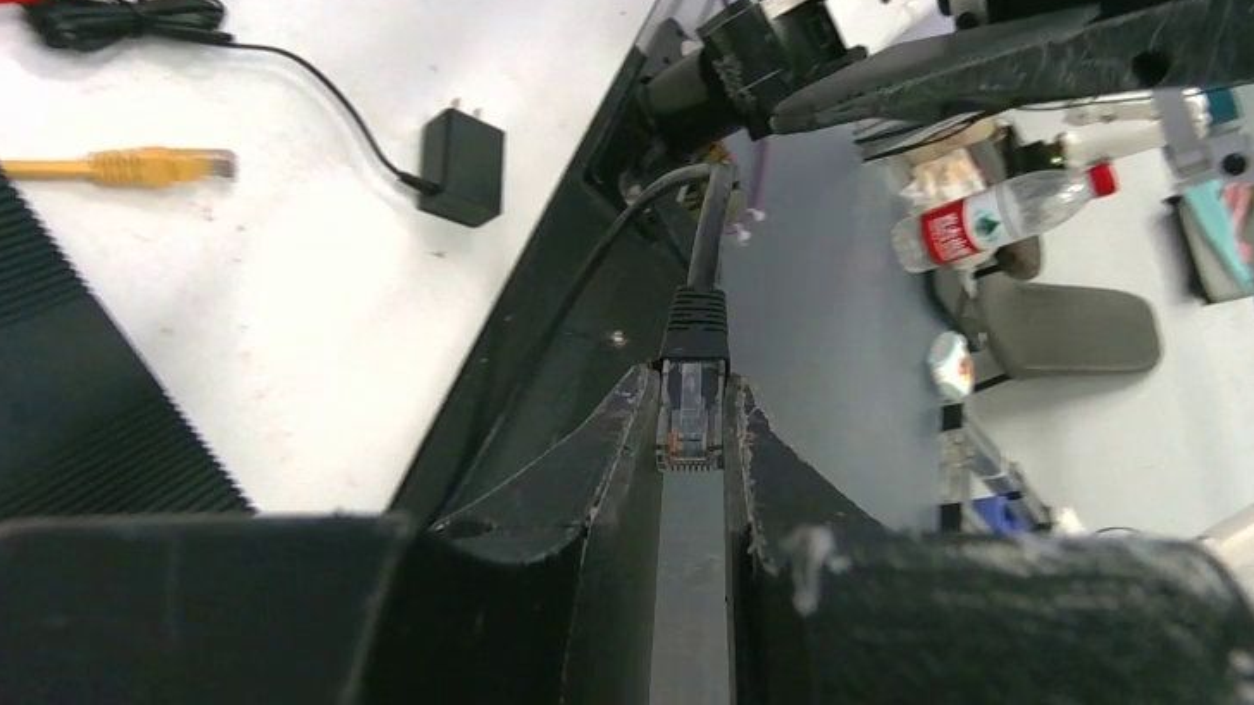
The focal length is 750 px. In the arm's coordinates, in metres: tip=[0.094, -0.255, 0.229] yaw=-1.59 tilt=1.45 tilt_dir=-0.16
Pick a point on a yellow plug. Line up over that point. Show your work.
Yellow plug: at (142, 166)
Going straight down, the gripper lands at: (242, 522)
Error right in the picture: about -0.074 m
Error up in the picture: about 0.112 m
Picture right, in the arm's axes = (cos(yaw), sin(yaw)) = (cos(-1.59), sin(-1.59)) = (-0.019, -1.000)
Picture up, in the arm's axes = (-sin(yaw), cos(yaw)) = (1.000, -0.019)
Move = error right * picture right + error up * picture up = -0.074 * (-0.019, -1.000) + 0.112 * (1.000, -0.019) = (0.113, 0.072) m
New position = tip + move = (0.094, -0.255) + (0.113, 0.072) = (0.207, -0.183) m
Distance to move = sqrt(0.113^2 + 0.072^2) = 0.134 m
Lined up before the move (within 0.02 m)? 0.134 >= 0.02, so no
